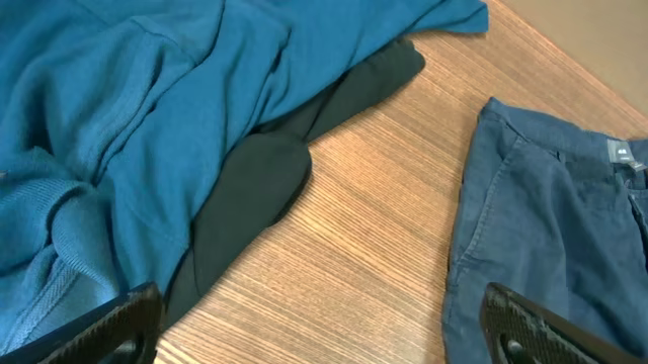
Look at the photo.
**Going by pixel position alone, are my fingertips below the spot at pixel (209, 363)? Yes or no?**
No

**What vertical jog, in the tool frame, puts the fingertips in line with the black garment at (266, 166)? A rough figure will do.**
1 inch down

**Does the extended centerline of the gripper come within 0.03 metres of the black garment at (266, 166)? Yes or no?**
No

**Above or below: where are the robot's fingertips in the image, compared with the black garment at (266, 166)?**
Below

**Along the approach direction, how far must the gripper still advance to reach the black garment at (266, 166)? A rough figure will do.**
6 inches

